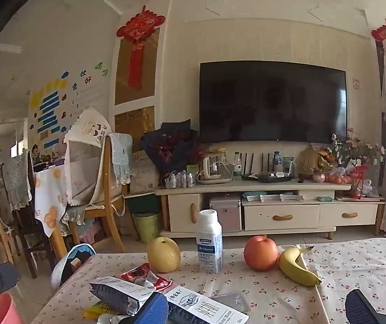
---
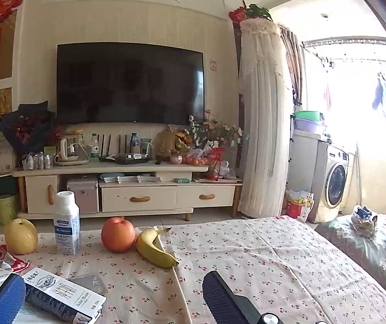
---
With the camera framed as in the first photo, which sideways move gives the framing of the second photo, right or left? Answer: right
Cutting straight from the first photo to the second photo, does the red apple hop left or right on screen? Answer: left
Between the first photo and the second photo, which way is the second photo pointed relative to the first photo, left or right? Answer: right
